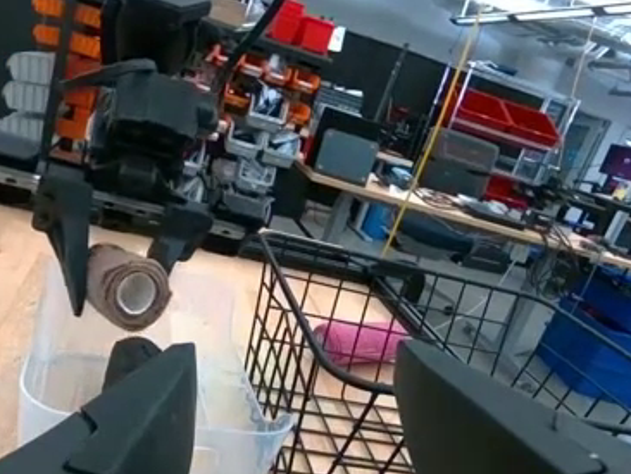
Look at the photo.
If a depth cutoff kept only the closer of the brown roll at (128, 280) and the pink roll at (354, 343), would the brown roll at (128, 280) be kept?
yes
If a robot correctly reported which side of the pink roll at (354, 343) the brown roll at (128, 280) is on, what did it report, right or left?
left
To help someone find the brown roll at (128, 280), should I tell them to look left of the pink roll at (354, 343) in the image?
yes
